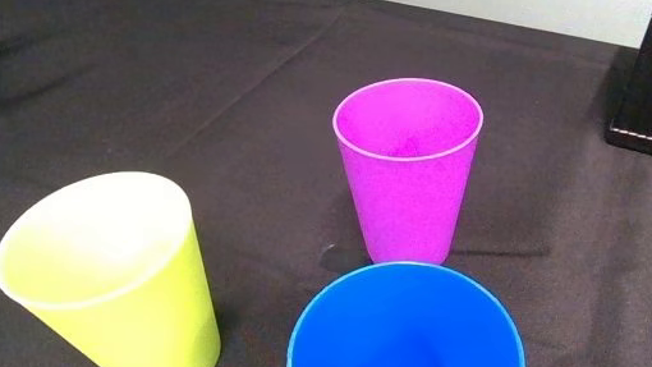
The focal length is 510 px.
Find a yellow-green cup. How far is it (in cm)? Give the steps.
Pixel: (100, 258)
Edges: (41, 200), (218, 338)
Size in pixels = √((218 - 41)² + (338 - 200)²) = 224 px
Physical size ≈ 8.7 cm
Distance = focal length · physical size / size in pixels = 510 · 8.7 / 224 = 19.8 cm
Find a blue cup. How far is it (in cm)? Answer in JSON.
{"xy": [407, 354], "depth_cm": 18.2}
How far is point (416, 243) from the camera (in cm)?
23.5
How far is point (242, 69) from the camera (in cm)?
41.8
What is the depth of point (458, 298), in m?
0.164
